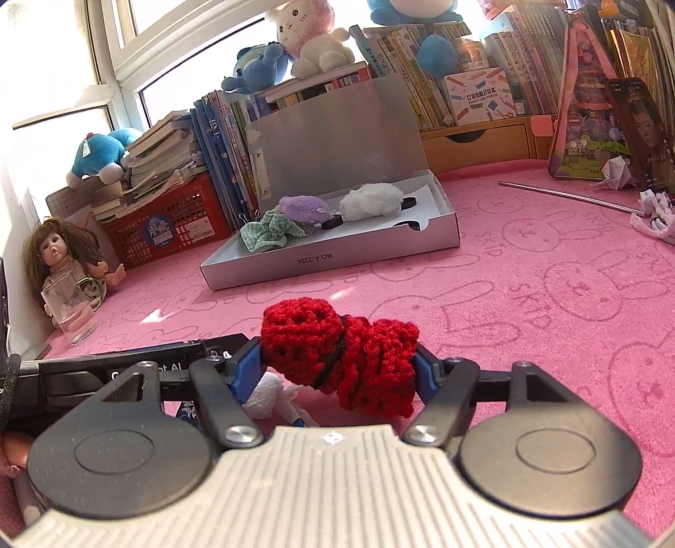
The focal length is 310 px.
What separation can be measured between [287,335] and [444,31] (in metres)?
0.616

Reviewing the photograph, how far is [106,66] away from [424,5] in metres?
0.944

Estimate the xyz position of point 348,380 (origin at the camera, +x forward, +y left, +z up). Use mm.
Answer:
(113, -5, -42)

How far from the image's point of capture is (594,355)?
0.129m

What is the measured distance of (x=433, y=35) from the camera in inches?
16.73

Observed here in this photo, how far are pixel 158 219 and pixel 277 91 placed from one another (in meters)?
0.391

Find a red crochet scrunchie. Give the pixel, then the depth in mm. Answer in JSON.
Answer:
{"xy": [338, 358], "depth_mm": 118}

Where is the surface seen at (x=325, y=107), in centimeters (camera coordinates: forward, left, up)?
(51.3, 1.6, 29.0)

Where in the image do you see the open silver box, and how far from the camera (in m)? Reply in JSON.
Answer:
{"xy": [371, 249], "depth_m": 0.309}

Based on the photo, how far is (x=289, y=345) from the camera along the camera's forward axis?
119 mm

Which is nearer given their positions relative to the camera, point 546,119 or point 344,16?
point 546,119

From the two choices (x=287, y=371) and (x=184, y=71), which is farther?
(x=184, y=71)

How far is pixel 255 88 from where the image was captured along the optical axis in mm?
562

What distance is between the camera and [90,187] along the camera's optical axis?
63.2 centimetres

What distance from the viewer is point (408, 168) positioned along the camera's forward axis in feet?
1.603

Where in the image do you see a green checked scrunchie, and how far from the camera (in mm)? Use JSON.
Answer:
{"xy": [270, 230], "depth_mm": 439}

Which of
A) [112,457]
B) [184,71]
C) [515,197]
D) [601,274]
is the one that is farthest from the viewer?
[184,71]

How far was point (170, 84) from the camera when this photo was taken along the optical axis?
28.87 inches

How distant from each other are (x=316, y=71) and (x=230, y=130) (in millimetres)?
206

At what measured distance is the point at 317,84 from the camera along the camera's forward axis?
0.515m
